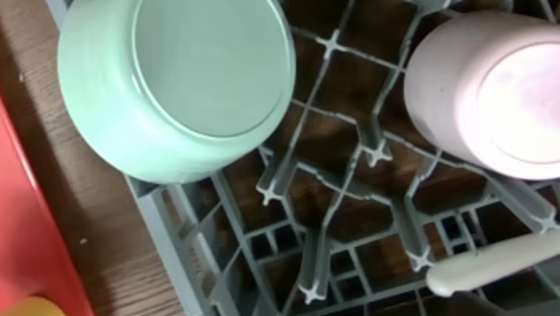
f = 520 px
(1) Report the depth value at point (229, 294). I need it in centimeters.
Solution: About 29.0 cm from the camera.
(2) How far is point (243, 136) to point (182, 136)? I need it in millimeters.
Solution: Around 31 mm, point to point.
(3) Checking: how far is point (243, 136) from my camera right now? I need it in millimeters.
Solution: 235 mm.
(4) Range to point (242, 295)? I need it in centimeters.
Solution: The camera is 32.5 cm from point (242, 295).
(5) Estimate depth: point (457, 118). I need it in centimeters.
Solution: I'd estimate 21.0 cm.
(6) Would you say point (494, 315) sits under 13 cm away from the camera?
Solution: yep
